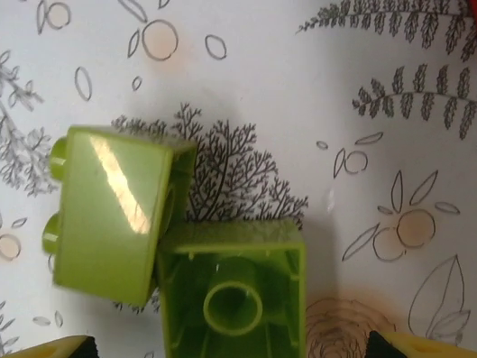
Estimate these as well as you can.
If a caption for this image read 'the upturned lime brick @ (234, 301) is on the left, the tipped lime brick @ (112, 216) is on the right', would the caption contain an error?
yes

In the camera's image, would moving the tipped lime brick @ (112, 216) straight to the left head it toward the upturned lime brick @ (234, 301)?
no

